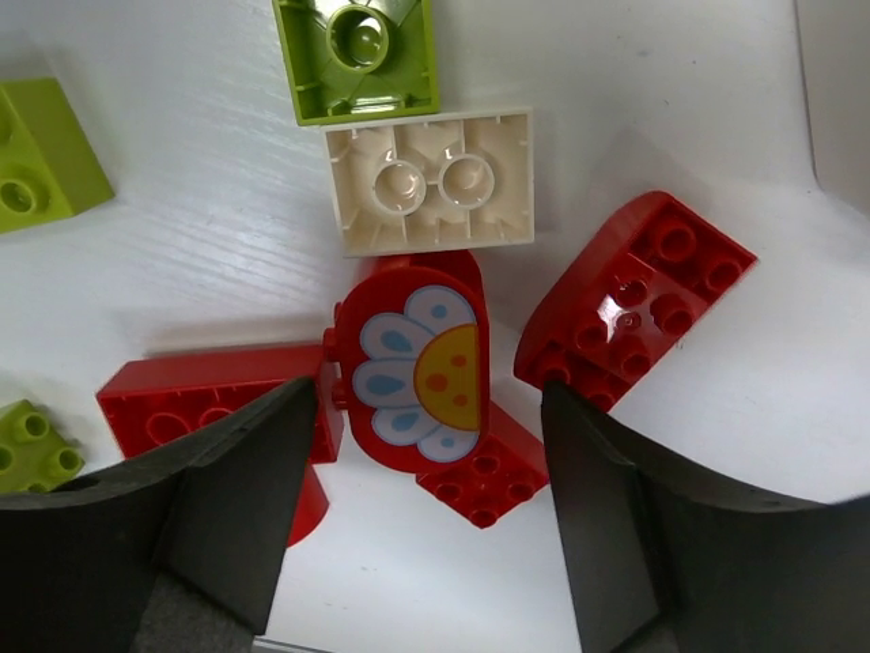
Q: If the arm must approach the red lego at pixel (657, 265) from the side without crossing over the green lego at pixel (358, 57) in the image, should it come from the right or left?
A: right
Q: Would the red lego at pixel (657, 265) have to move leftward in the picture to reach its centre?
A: yes
